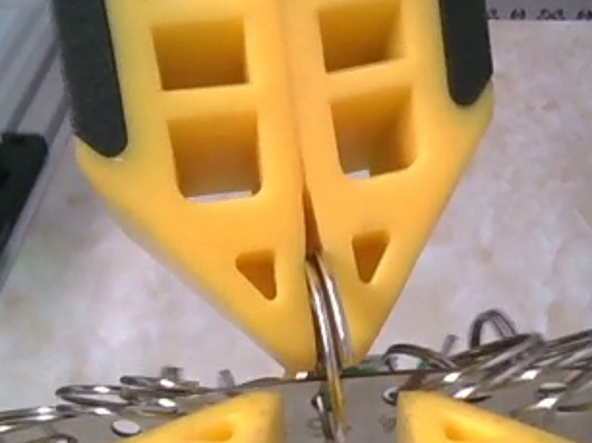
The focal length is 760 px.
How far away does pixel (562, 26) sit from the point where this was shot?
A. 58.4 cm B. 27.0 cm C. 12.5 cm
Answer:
A.
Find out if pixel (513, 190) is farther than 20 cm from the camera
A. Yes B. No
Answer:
A.
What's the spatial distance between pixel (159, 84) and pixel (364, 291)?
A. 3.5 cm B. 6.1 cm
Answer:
A.
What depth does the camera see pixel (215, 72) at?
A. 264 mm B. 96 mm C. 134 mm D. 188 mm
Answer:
B.
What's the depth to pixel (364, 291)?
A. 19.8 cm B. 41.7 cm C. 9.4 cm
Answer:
C.
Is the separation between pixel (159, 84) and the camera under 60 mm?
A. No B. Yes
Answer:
A.
